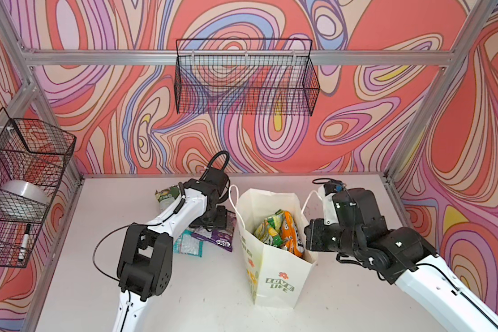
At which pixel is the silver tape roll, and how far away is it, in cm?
(26, 192), 74.8 cm
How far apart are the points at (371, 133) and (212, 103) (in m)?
0.566
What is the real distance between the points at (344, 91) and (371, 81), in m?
0.085
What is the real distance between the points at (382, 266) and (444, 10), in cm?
77.3
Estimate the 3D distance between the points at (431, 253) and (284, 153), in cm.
77.0
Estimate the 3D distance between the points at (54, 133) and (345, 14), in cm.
82.9
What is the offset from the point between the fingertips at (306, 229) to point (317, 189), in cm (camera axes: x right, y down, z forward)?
0.9, -9.0, -5.9
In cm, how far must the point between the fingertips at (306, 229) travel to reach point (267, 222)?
12.7
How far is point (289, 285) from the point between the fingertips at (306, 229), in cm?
15.0
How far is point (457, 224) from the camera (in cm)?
92.8
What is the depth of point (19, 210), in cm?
74.0
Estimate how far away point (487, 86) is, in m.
0.829
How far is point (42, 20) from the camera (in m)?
0.862
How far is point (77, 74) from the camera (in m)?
0.968
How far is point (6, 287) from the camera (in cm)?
85.1
